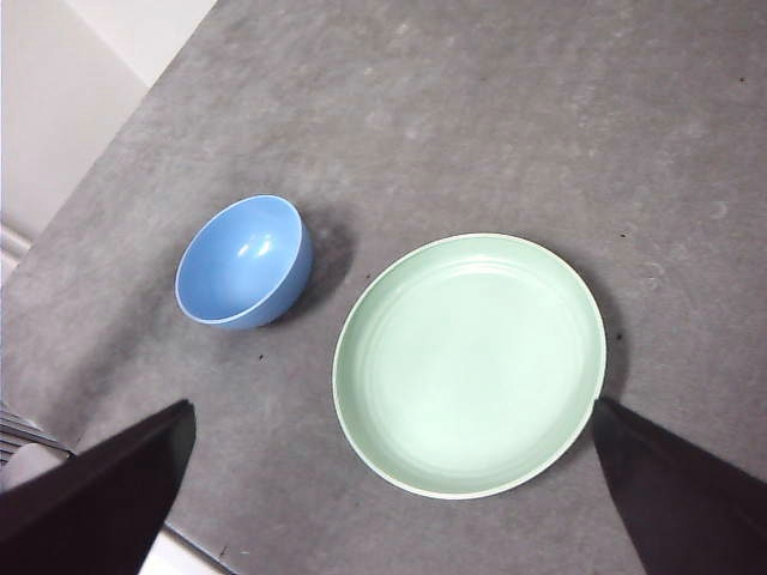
Operator: How close are the fingertips to the plate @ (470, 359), distance-wise?
Robot: The straight-line distance between the gripper tips and the plate is 0.282 metres.
Operator: Do I correct left or right to get aligned with the bowl @ (243, 272)?
Robot: To line up with the bowl @ (243, 272), the gripper must shift left.
Operator: How much approach distance remains between the fingertips and the bowl @ (243, 272)?
Robot: Counting only the direction the gripper points, the bowl @ (243, 272) is ahead of the jaw tips by 0.401 metres.
